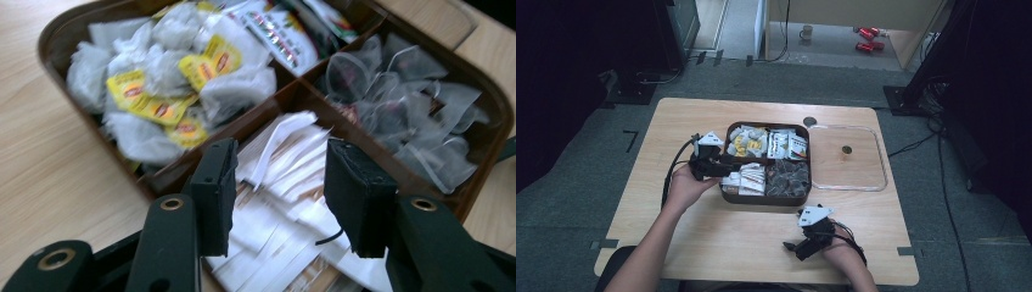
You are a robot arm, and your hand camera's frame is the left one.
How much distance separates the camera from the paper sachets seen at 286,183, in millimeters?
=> 156 millimeters
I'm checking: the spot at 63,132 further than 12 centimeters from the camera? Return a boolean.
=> True
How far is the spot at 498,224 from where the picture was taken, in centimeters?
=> 21.5 centimeters
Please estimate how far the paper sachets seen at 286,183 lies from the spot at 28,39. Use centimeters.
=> 25.5 centimeters
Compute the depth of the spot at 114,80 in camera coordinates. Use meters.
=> 0.178 meters
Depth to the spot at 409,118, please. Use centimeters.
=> 18.9 centimeters
